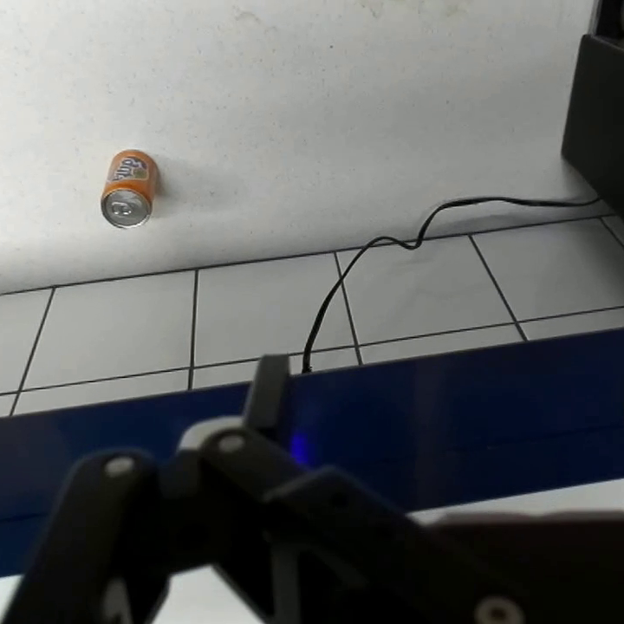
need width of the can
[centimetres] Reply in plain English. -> 5.3 centimetres, roughly.
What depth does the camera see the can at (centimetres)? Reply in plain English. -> It's about 75.3 centimetres away.
